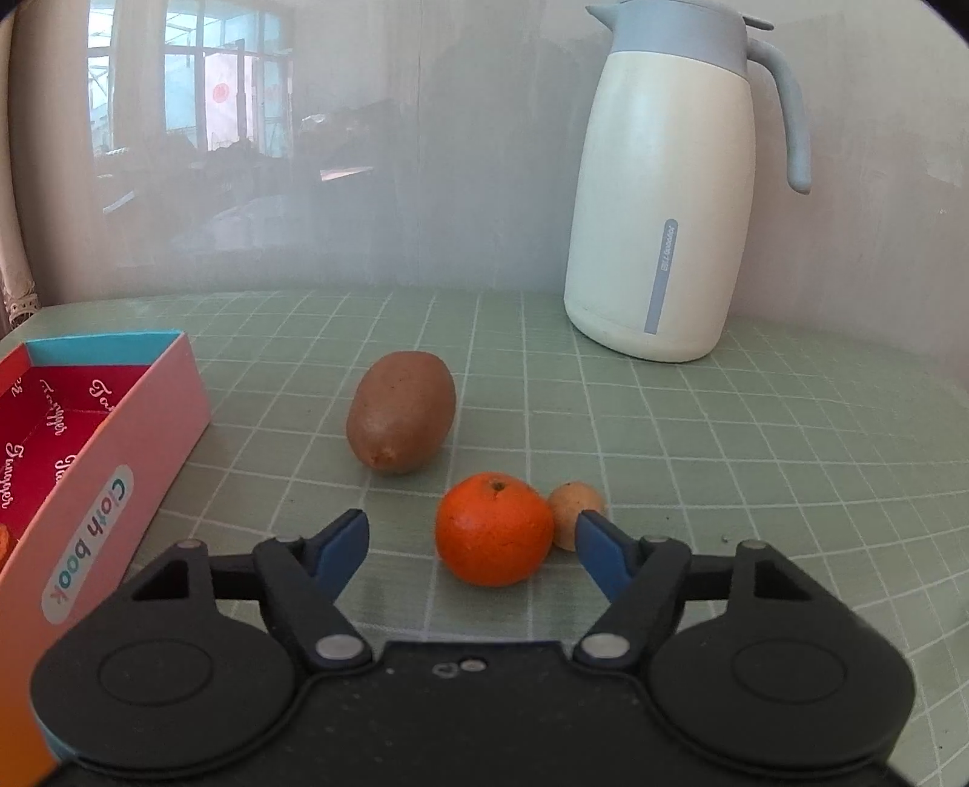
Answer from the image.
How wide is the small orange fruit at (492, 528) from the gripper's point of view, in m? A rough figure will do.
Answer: ~0.04 meters
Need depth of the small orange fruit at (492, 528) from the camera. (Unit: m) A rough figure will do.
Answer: ~0.14 meters
